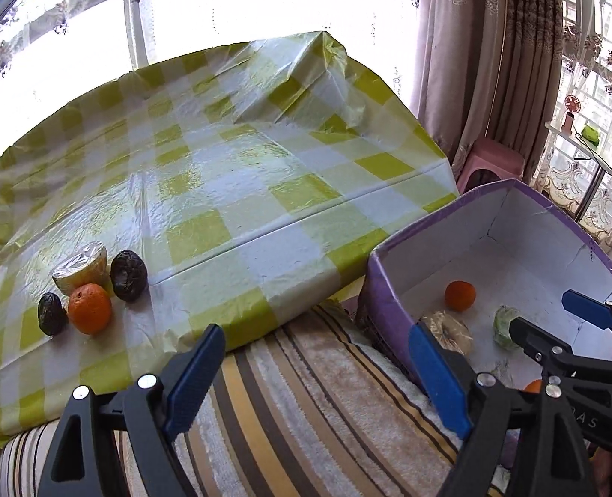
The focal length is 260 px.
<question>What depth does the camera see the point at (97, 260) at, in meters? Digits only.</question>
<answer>0.176</answer>
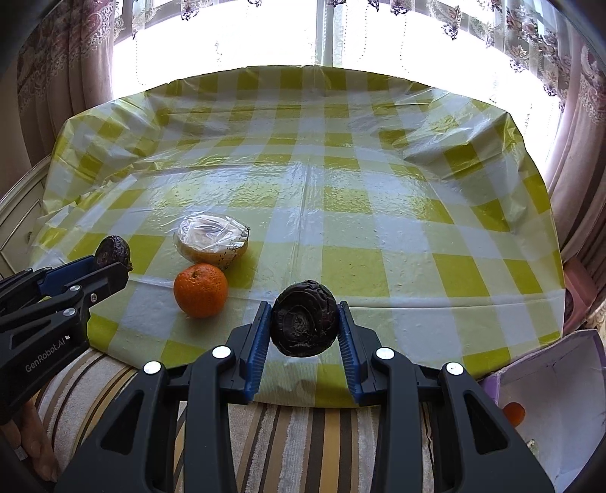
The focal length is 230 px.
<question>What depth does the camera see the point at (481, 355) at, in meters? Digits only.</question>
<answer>0.134</answer>
